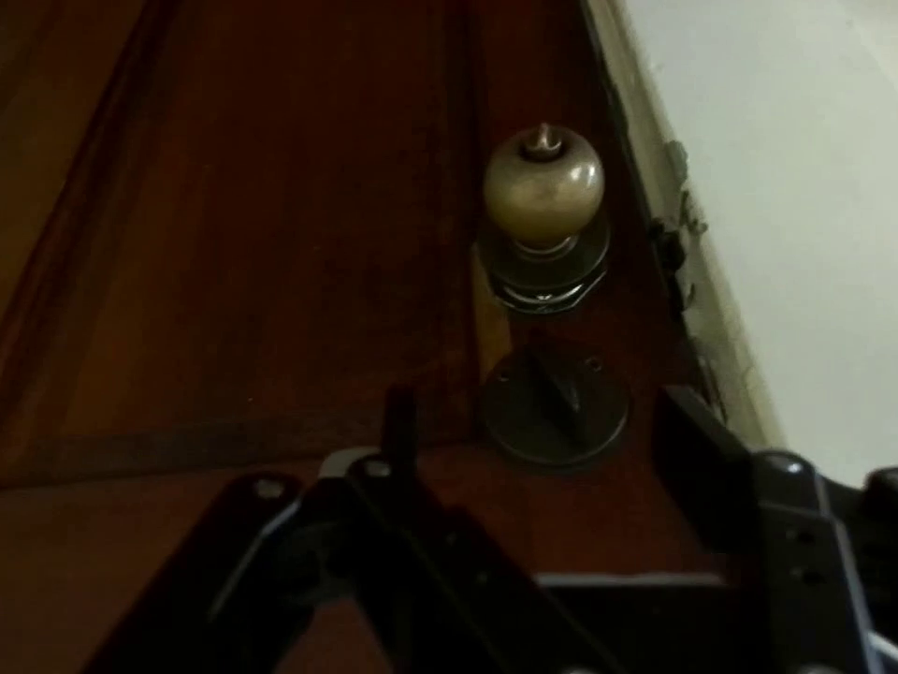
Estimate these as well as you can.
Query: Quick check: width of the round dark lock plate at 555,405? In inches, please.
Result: ~2.5 inches
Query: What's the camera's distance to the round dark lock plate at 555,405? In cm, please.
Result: ~29.4 centimetres
